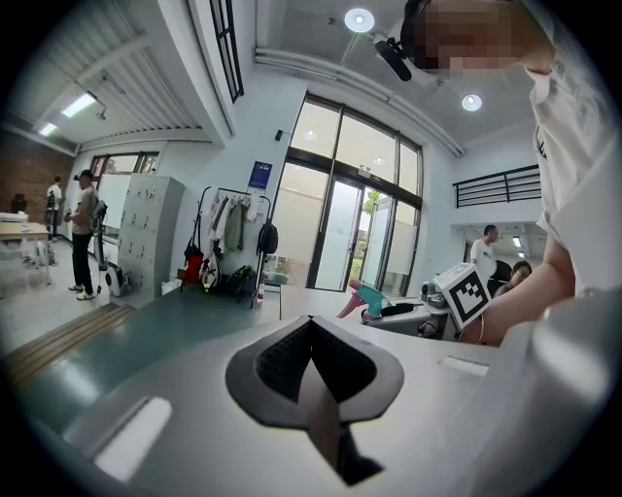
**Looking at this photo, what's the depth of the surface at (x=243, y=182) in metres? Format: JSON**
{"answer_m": 2.07}

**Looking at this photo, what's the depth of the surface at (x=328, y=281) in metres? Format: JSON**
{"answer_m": 2.82}

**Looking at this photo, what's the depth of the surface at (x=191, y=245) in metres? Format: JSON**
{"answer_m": 1.74}

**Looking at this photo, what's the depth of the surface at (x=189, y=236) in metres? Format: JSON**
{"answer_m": 1.93}

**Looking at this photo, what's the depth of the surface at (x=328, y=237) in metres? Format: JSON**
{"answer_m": 2.75}

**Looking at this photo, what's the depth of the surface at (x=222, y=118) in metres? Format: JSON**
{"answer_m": 1.50}

